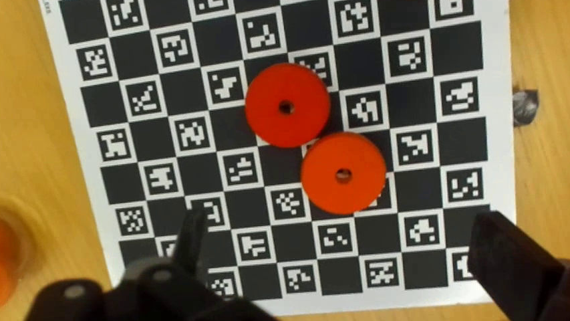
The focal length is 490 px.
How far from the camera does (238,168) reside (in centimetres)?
23.2

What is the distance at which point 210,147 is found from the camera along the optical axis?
230mm

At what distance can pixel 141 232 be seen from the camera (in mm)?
244

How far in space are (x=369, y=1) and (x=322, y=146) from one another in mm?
63

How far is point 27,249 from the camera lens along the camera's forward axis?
0.839 feet

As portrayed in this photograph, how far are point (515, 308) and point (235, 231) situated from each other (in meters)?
0.134

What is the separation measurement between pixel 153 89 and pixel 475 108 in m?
0.143

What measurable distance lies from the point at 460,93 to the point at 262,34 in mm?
89

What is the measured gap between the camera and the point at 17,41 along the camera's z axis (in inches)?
8.95

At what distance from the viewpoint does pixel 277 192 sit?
0.234 meters

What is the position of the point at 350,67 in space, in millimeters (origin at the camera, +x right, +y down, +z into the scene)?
(28, -41, 216)

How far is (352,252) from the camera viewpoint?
23.9cm

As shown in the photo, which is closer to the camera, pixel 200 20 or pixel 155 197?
pixel 200 20

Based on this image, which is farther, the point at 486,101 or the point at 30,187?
the point at 30,187

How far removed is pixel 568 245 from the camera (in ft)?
0.834

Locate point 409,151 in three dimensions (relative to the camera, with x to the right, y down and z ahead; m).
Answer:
(0.055, -0.004, 0.224)

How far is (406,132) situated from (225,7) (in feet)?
0.318

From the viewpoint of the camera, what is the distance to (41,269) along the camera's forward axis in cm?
25.9

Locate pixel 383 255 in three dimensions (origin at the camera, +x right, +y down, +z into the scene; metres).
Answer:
(0.046, 0.045, 0.238)

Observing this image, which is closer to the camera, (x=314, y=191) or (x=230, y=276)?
(x=314, y=191)

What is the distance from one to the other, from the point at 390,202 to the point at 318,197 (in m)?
0.035
